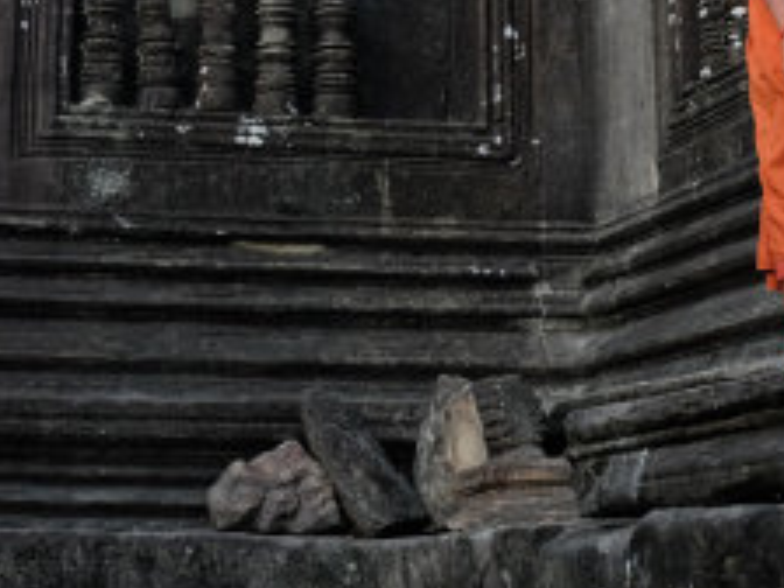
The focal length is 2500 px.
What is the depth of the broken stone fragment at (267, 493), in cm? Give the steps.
Opposite edges: (205, 505), (340, 506)
Physical span ≈ 37.6 cm
Span in pixels = √((340 − 205)² + (506 − 505)²) = 135 px
Distance = focal length × physical span / span in pixels = 2500 × 37.6 / 135 = 696.3 cm
